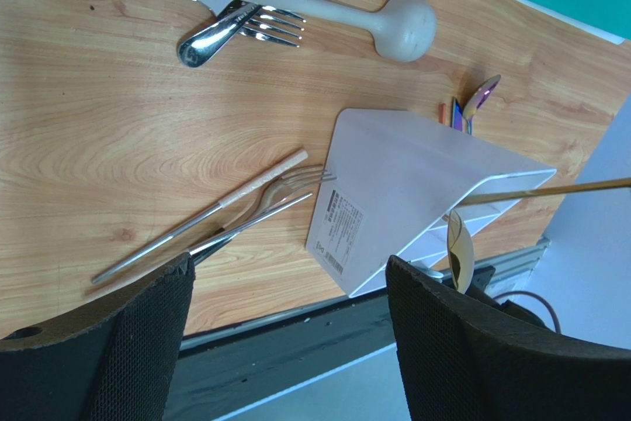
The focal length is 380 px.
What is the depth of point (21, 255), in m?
0.233
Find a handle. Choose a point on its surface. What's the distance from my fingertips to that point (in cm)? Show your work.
Where the fingertips would meet: pixel (288, 262), depth ≈ 14.9 cm
Handle: pixel (294, 159), depth ≈ 30.1 cm
Forward = object depth - fingertip depth = 30.1 - 14.9 = 15.2 cm
Right of the fingertips ≈ 0.4 cm
Down from the fingertips ≈ -6.2 cm
Straight-line distance = √(forward² + right² + down²) = √(15.2² + 0.4² + (-6.2)²) = 16.4 cm
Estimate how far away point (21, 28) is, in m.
0.179
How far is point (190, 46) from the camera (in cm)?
21.9
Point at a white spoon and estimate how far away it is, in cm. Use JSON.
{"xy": [400, 25], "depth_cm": 27.0}
